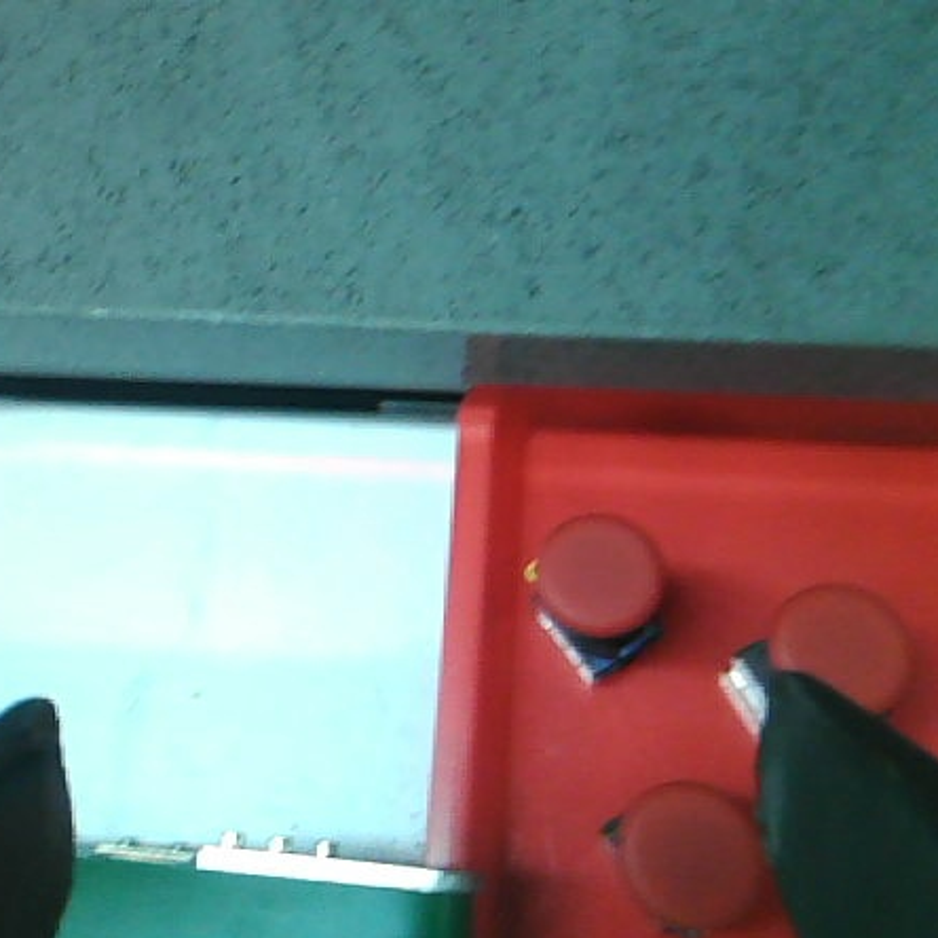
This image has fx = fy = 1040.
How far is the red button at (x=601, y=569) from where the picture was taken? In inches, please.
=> The red button at (x=601, y=569) appears at a camera distance of 12.0 inches.
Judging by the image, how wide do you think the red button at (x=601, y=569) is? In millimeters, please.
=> The red button at (x=601, y=569) is approximately 36 millimeters in width.
